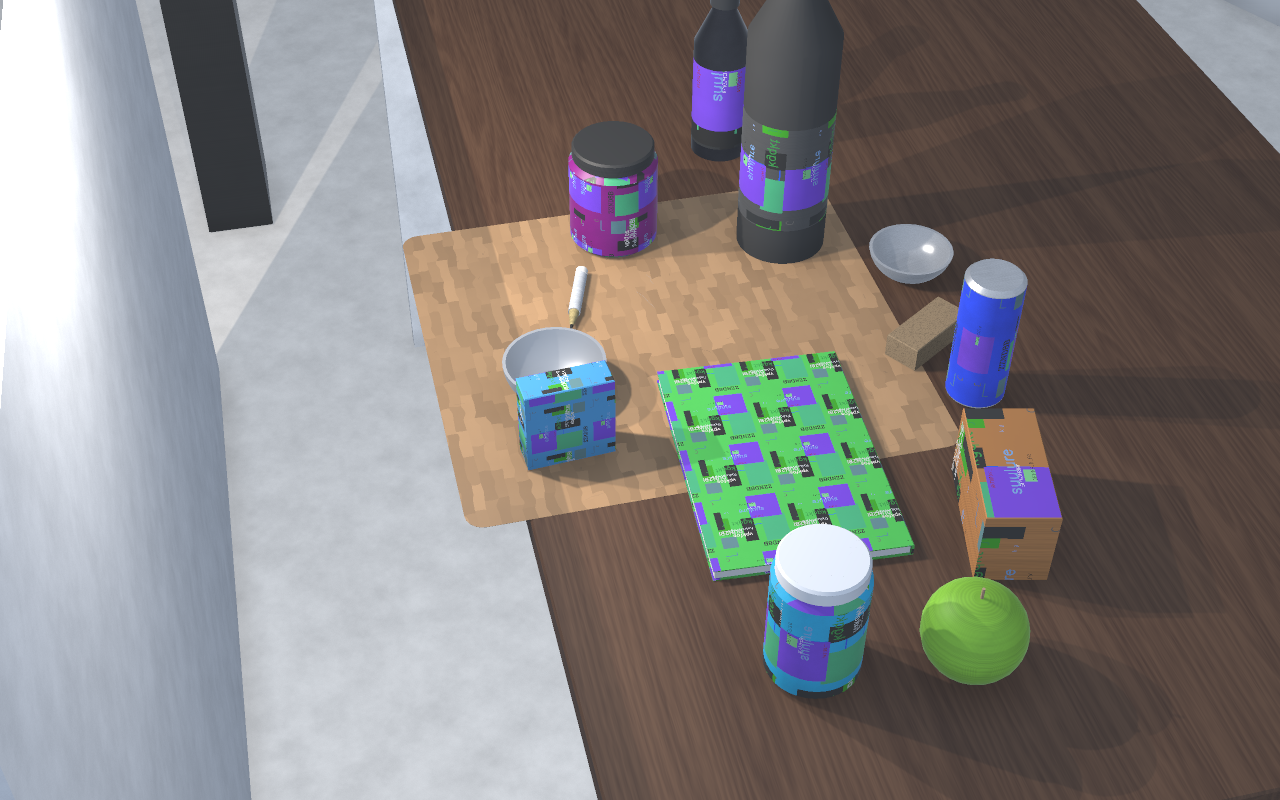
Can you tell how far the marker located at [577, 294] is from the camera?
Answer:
roughly 1.6 meters
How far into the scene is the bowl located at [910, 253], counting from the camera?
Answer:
roughly 1.6 meters
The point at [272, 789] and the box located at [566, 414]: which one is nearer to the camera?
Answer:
the box located at [566, 414]
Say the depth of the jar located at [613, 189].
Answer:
roughly 1.6 meters
